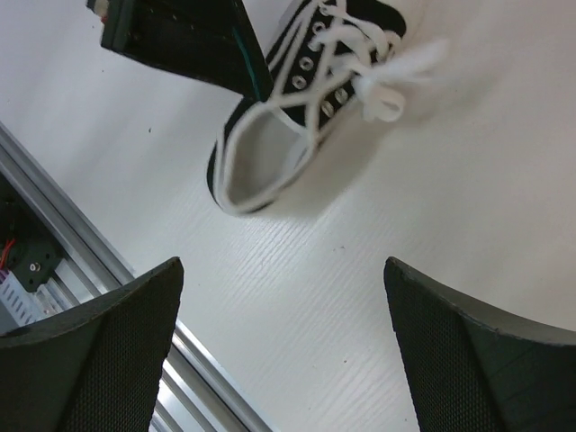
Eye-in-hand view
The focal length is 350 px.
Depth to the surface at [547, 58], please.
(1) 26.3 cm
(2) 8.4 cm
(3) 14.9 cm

(1)

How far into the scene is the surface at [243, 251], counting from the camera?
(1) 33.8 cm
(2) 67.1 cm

(1)

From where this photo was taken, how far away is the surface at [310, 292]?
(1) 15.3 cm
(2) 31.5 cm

(2)

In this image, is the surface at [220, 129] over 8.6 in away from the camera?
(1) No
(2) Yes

(2)

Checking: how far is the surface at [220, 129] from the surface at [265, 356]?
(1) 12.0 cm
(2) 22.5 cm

(2)

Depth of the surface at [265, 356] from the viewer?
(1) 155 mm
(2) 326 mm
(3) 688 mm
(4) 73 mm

(2)

